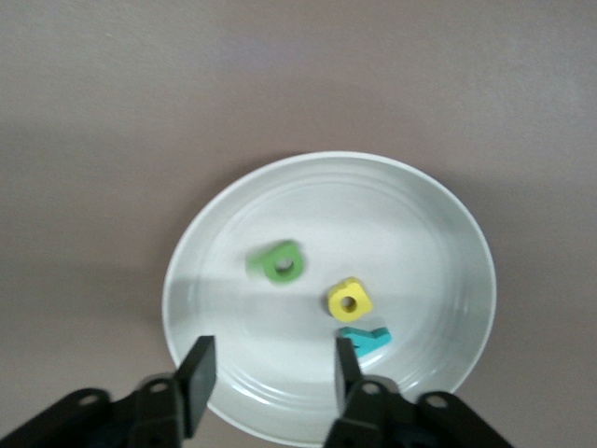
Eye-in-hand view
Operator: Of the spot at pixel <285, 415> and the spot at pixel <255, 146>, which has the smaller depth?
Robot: spot at pixel <255, 146>
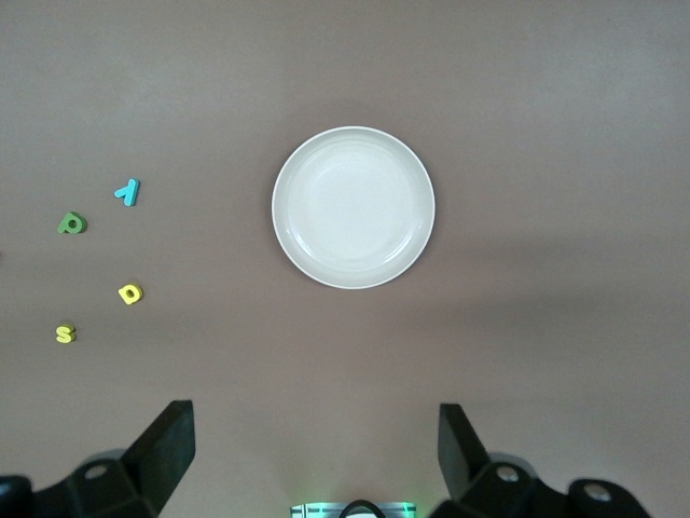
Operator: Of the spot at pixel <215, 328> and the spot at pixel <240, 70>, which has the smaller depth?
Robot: spot at pixel <240, 70>
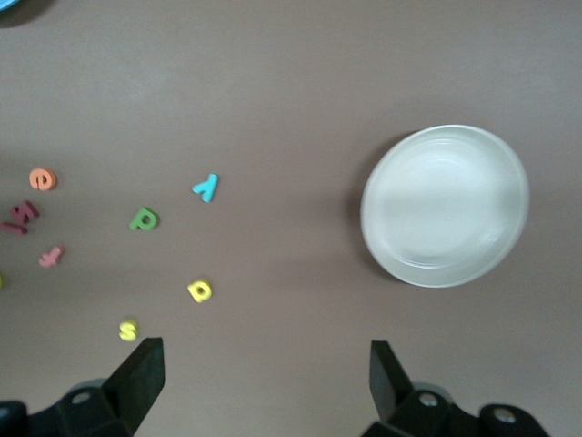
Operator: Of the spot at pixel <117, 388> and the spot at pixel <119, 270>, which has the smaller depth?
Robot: spot at pixel <117, 388>
